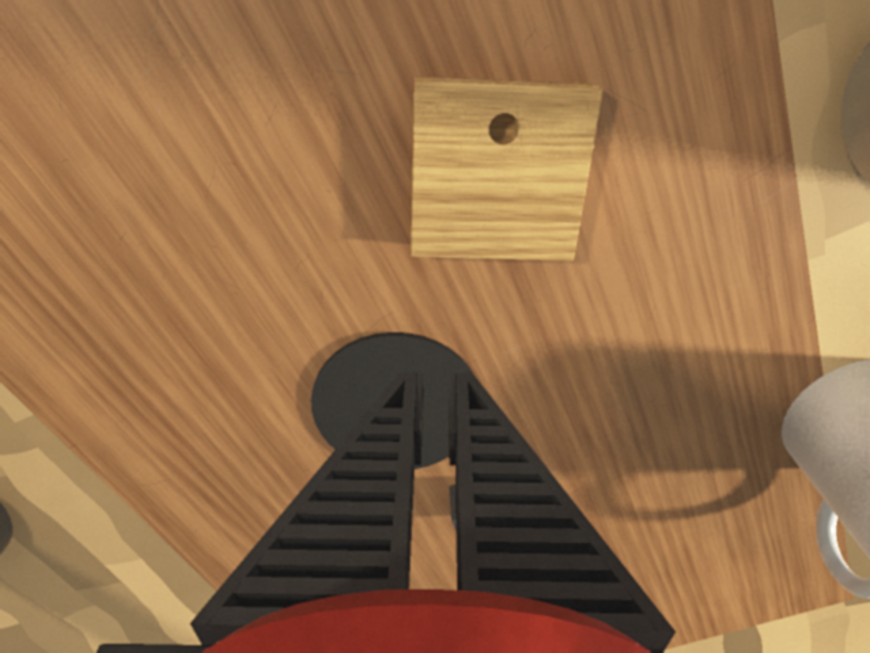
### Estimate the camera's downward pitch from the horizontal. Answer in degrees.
Approx. 60°.

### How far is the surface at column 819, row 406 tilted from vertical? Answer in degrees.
Approx. 1°.

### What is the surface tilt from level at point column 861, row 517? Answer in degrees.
Approx. 89°.

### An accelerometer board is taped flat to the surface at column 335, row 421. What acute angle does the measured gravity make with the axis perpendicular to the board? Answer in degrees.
Approx. 0°.

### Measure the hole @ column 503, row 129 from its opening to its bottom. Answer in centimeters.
Approx. 1.1cm.

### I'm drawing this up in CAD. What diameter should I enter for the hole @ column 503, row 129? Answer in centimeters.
Approx. 1.3cm.

